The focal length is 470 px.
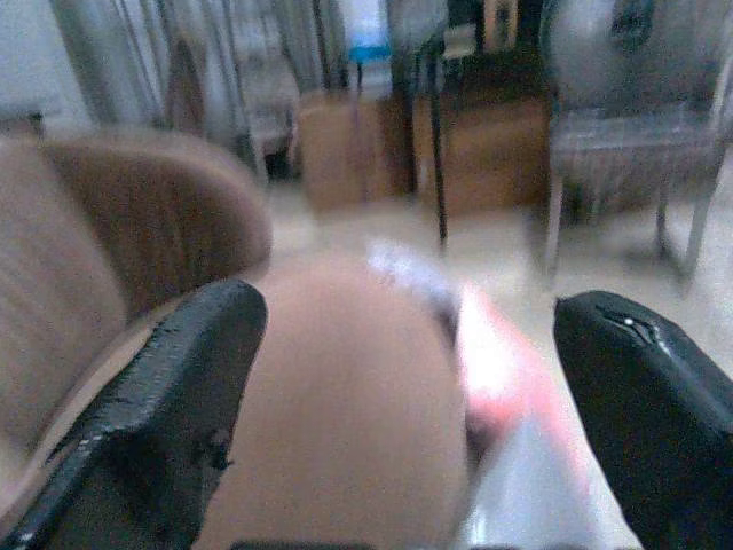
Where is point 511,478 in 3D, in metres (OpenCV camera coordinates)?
(0.138, 0.193, 0.451)

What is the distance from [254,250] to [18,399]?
449 mm

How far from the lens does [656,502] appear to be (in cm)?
7.2

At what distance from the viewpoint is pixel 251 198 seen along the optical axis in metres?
0.885

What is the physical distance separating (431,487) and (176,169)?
0.666 m

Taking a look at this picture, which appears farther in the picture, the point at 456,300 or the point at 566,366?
the point at 456,300

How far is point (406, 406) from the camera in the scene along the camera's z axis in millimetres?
506

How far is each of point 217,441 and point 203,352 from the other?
1.6 centimetres

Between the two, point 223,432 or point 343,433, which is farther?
point 343,433

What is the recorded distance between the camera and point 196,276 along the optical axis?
2.767 ft

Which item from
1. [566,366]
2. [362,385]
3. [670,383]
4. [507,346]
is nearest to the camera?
[670,383]

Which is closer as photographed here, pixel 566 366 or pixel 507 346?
pixel 566 366

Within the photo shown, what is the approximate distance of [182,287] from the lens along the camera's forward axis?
0.834 meters

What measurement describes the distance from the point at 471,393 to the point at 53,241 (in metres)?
0.614

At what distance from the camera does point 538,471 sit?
0.455 meters

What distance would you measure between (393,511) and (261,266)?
0.591 meters

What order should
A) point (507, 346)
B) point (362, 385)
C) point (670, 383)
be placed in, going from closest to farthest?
point (670, 383) < point (362, 385) < point (507, 346)

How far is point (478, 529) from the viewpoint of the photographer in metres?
0.417

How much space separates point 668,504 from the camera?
0.069 m

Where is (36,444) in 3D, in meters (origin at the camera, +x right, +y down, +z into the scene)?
(-0.378, 0.191, 0.540)

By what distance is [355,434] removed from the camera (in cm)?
46.6

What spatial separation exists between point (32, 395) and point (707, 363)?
65.3 centimetres

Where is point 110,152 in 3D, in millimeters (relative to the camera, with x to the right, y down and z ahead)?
(-428, -207, 785)
